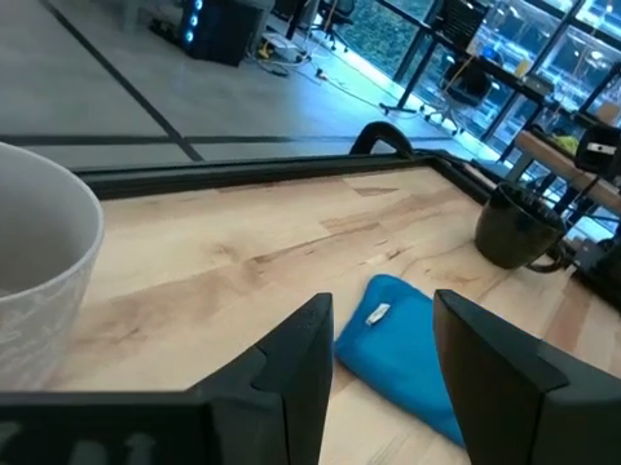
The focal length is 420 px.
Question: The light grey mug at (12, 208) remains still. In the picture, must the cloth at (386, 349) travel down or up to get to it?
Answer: up

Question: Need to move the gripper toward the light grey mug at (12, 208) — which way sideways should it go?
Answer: left

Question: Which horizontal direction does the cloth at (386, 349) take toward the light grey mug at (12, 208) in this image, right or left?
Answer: left

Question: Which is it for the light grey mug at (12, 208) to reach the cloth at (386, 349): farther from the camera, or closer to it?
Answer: farther

